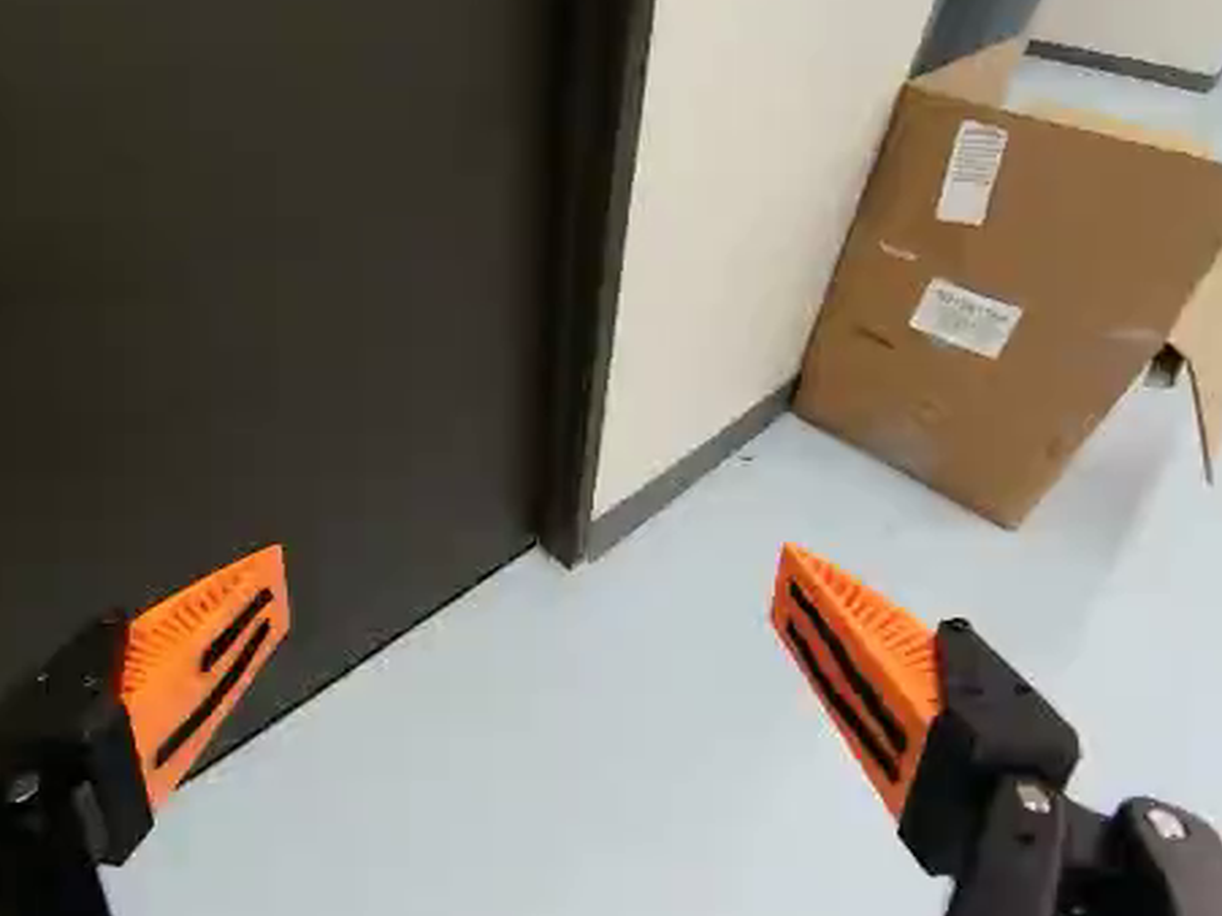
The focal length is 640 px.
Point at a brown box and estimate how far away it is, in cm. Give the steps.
Pixel: (1030, 253)
Endpoints: (973, 511), (1114, 124)
Apparent size = sqrt((1114 - 973)^2 + (511 - 124)^2) = 412 px
True size ≈ 69.6 cm
Depth = focal length * true size / apparent size = 640 * 69.6 / 412 = 108.1 cm
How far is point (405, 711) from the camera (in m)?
0.905
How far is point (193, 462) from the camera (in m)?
0.632
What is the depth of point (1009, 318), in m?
1.067
